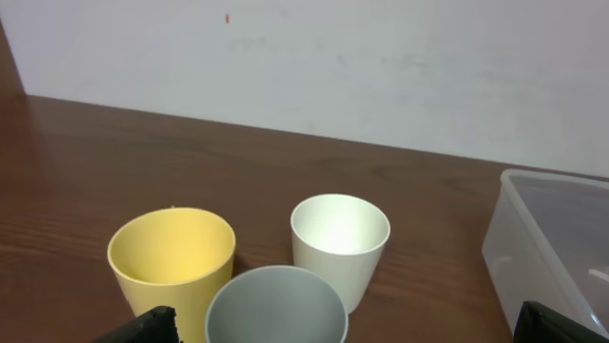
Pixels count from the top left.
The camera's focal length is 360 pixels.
Distance from the fingertips to the container at [585, 244]: 394 millimetres.
In the pointing direction, the distance still to close between the jaws and the grey cup at [277, 322] is 110 millimetres.
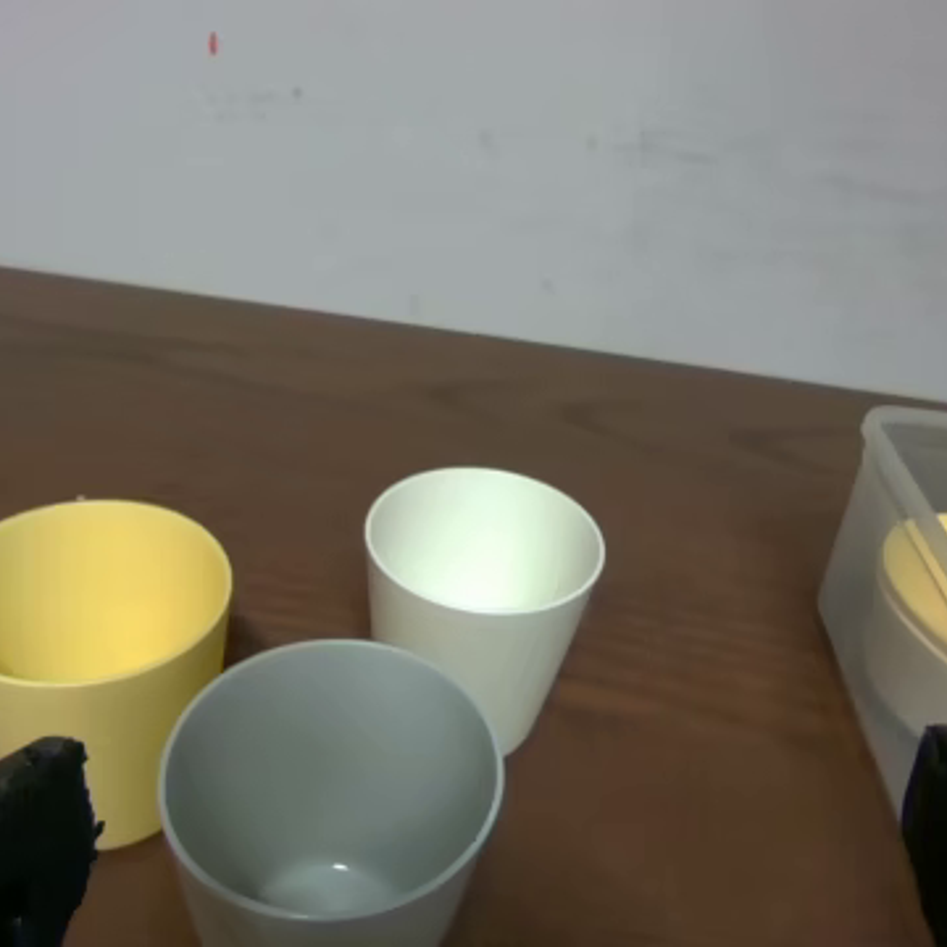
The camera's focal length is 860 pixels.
Distance from the fingertips to the yellow cup at [82, 593]: 215 millimetres.
In the pointing direction, the distance still to close between the jaws and the grey cup at [332, 764] is 109 millimetres.
